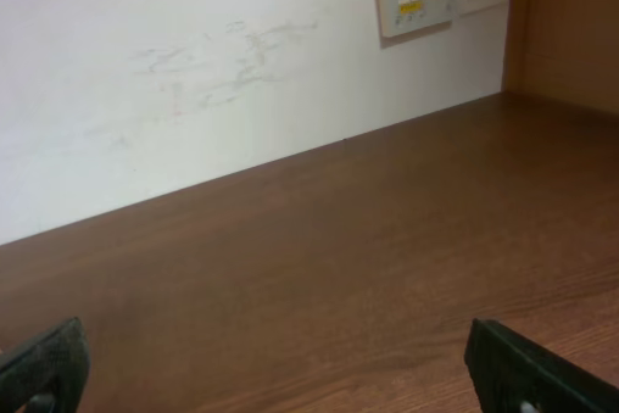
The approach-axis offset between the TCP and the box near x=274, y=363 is 14.9 cm.
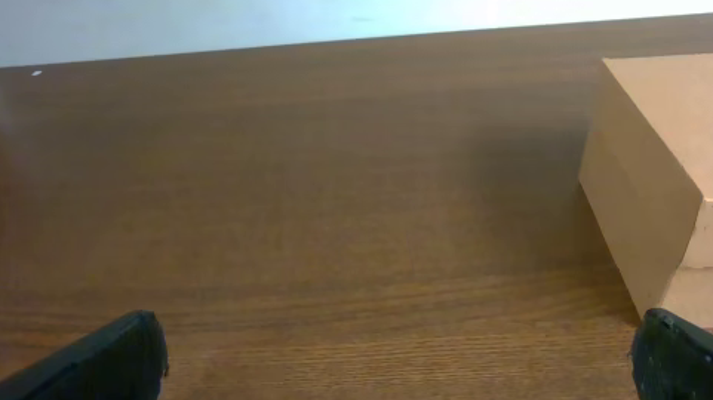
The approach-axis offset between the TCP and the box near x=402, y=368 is 11.1 cm.
